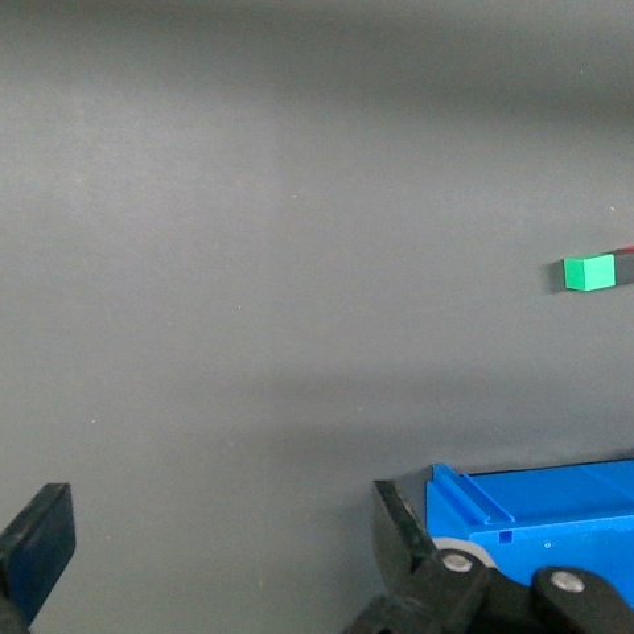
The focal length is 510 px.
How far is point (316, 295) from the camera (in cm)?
57.7
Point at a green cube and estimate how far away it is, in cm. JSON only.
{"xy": [585, 271], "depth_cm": 56.3}
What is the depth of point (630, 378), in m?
0.619
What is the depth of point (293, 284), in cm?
57.4
